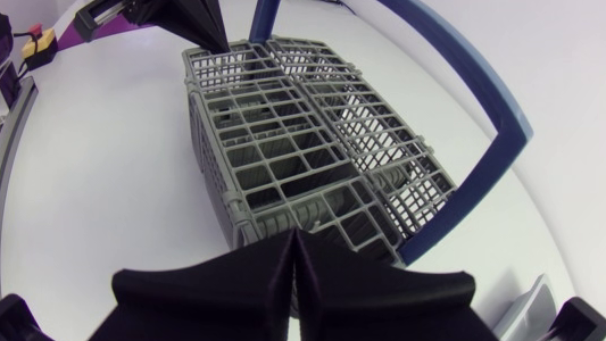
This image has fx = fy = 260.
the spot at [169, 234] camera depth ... 21 cm.
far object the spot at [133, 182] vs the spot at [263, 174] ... The spot at [133, 182].
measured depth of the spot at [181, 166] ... 26 cm.
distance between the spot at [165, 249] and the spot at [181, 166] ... 9 cm.
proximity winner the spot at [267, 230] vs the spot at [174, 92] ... The spot at [267, 230].
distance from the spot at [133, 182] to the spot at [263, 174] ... 18 cm.
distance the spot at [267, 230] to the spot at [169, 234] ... 15 cm.
